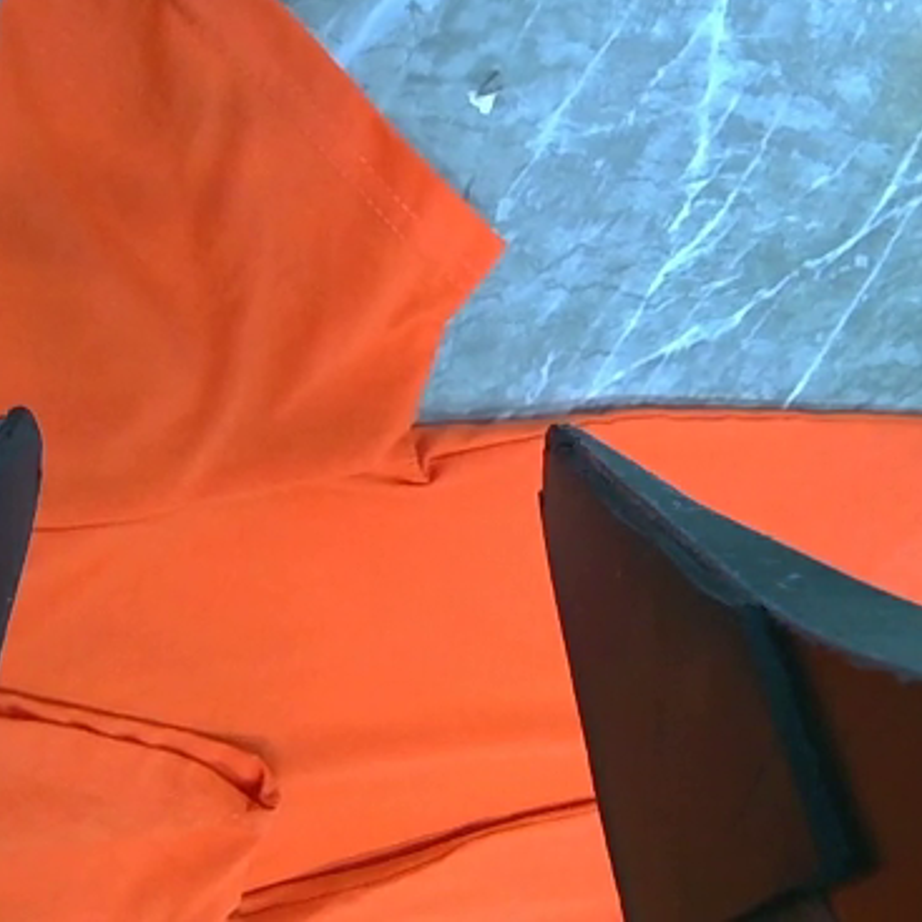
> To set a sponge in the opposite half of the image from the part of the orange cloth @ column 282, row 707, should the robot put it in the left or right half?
right
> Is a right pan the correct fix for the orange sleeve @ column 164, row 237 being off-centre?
no
